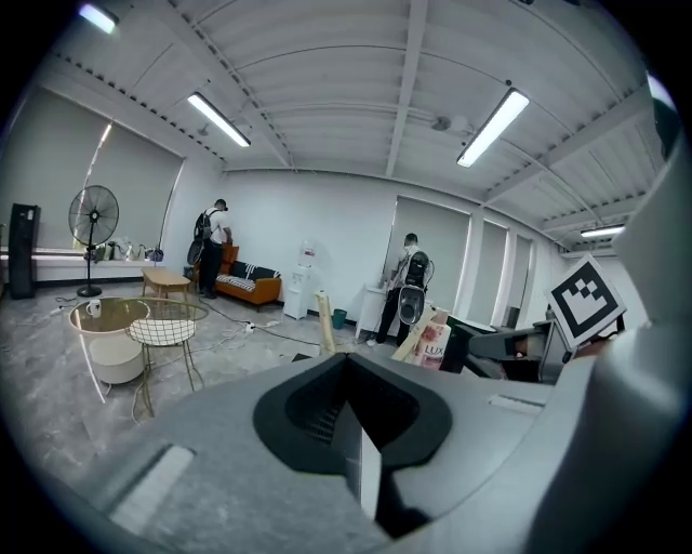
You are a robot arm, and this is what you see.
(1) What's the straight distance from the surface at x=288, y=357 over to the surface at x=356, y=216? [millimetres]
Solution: 2481mm
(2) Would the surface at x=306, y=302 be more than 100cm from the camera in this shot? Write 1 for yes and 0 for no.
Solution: 1
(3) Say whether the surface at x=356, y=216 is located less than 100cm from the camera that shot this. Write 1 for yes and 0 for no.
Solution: 0
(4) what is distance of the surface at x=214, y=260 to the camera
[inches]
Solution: 93.4in
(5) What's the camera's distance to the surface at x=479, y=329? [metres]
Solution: 2.080m
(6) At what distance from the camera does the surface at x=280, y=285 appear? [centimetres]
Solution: 303.4cm
